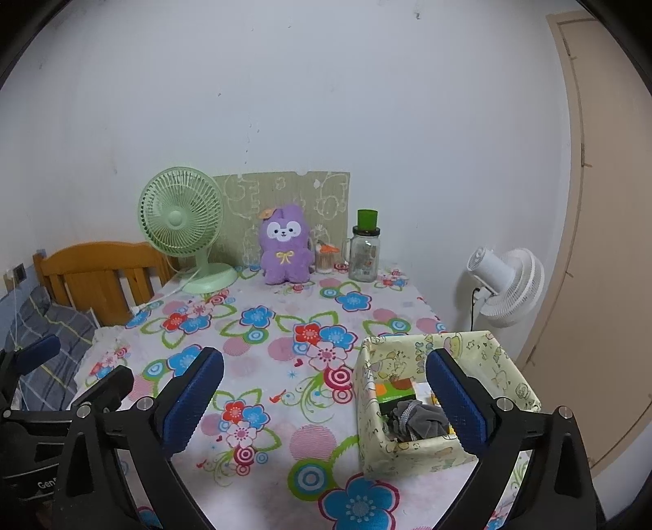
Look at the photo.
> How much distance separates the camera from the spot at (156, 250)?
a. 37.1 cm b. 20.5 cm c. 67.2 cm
c
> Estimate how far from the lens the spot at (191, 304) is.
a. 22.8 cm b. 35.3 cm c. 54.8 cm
c
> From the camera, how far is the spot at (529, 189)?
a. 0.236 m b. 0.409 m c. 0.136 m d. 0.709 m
d
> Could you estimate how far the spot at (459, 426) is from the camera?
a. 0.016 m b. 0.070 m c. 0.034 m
b
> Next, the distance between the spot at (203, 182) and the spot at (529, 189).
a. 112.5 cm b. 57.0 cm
a
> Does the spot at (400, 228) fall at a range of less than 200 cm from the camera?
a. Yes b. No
a
